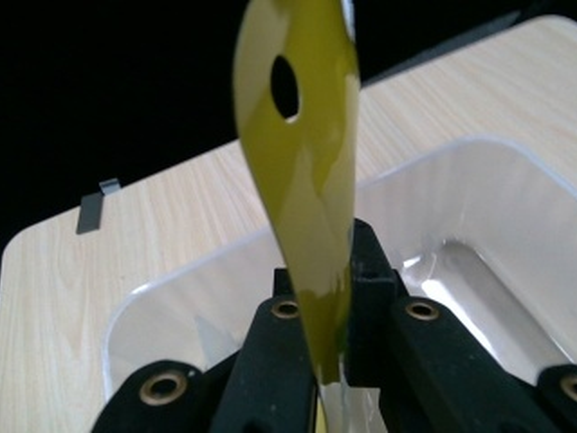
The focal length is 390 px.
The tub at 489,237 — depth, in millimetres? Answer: Around 257 mm
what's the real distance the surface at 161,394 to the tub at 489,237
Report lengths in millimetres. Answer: Around 250 mm
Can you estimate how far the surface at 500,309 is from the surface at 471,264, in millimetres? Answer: Around 34 mm
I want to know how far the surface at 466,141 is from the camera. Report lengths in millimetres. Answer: Around 216 mm
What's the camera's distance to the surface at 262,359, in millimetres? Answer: Around 62 mm
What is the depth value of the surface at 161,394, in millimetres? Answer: Around 58 mm
